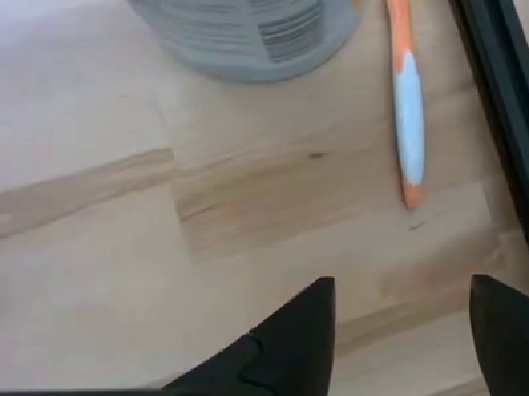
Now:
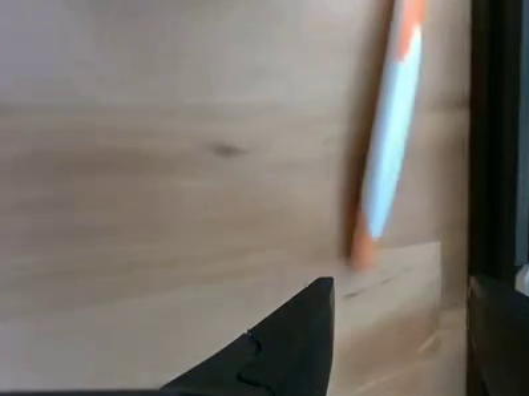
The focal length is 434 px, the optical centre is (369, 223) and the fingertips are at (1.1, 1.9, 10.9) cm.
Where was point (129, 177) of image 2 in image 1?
[269, 179]
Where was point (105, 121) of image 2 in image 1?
[254, 156]
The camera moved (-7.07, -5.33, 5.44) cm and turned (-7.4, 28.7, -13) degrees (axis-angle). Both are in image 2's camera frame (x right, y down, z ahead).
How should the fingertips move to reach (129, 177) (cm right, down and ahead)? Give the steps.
Same point in image 1: (269, 179)
Lens distortion: small
With the camera's turn undone = (269, 179) rotated by (7.4, -28.7, 13) degrees = (3, 39)
Parallax in y = 39 - 177 = -138 px
Pixels from centre = 39 - 223 = -184 px
Depth = (focal length * move down - pixels from centre * move ahead) / parallax = (434 * (-5.33) - (-184) * 5.44) / (-138) = (-2313.22 - (-1000.96)) / (-138) = -1312.26 / (-138) = 9.5 cm
Right of the camera = (x - centre x) * depth / focal length = (129 - 369) * 9.5 / 434 = -5.3 cm
Down from the camera = (y - centre y) * depth / focal length = (177 - 223) * 9.5 / 434 = -1.0 cm
From the fingertips = (right, down, depth) - fingertips = (-5.3, -1.0, 9.5) - (1.1, 1.9, 10.9) = (-6.4, -2.9, -1.4) cm
Between the fingers? no
